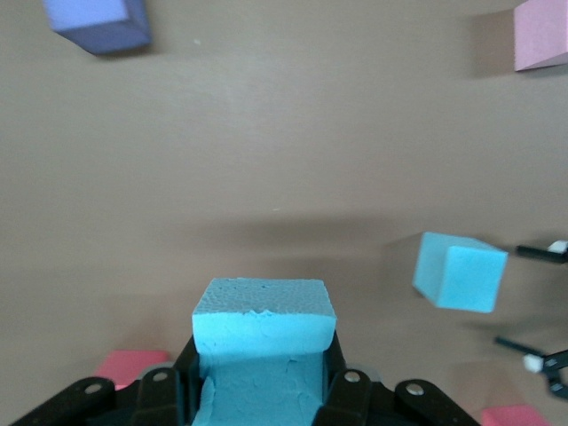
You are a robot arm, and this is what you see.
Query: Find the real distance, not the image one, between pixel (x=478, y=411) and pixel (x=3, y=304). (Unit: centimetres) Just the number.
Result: 56.4
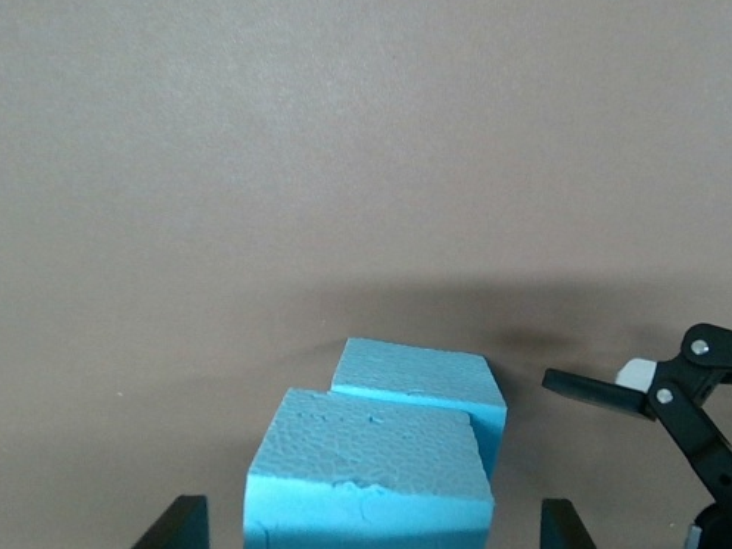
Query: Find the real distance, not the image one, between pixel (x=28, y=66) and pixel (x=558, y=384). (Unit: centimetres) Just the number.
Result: 23.3
